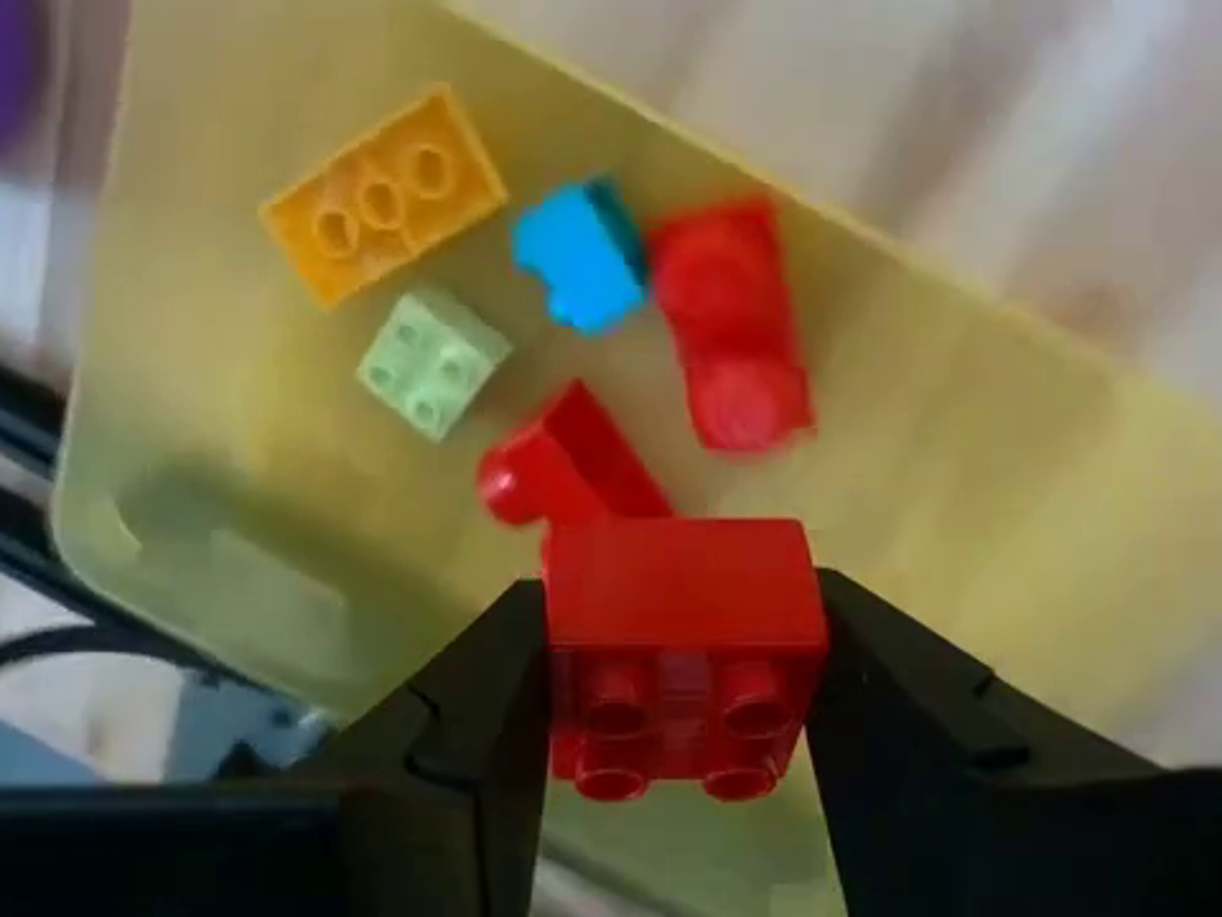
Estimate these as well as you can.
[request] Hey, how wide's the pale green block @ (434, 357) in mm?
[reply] I'd estimate 31mm.
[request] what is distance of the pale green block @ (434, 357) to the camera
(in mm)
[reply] Close to 232mm.
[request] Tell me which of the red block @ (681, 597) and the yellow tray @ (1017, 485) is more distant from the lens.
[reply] The yellow tray is more distant.
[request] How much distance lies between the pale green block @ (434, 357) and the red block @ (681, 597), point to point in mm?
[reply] Somewhere around 157mm.
